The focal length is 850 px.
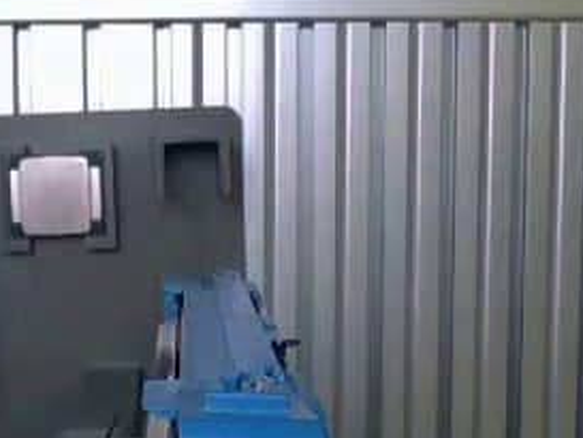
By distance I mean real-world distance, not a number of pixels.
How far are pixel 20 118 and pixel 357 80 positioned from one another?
18.7 cm

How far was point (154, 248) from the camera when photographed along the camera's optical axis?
1.512ft

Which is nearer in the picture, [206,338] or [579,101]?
[206,338]

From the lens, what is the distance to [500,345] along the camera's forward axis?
1.636 ft

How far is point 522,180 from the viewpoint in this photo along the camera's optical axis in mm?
500

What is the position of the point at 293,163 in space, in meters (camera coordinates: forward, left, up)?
(0.478, 0.000, 0.031)

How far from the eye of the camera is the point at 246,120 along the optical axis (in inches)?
18.62

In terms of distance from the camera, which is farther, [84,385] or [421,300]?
[421,300]

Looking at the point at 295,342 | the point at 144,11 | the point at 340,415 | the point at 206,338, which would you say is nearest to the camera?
the point at 206,338

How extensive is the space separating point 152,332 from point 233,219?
77mm

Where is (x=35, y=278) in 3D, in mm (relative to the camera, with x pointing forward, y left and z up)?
(452, 141, -33)

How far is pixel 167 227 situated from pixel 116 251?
31 millimetres

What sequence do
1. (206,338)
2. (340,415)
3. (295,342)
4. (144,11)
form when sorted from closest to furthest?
(206,338) → (295,342) → (144,11) → (340,415)

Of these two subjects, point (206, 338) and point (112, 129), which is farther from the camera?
point (112, 129)

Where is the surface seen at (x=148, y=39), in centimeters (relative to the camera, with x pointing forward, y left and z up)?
(46.2, 7.9, 9.9)

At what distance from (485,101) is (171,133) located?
176 millimetres

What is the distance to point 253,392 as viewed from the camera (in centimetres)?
13.3

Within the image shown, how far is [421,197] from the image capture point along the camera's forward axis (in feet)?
1.60

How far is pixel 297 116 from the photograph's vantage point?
47.7 centimetres

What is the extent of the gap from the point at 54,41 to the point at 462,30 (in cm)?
22.6

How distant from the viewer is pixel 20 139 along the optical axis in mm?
444

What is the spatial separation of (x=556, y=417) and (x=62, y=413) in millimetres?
278

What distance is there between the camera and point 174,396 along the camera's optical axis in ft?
0.44
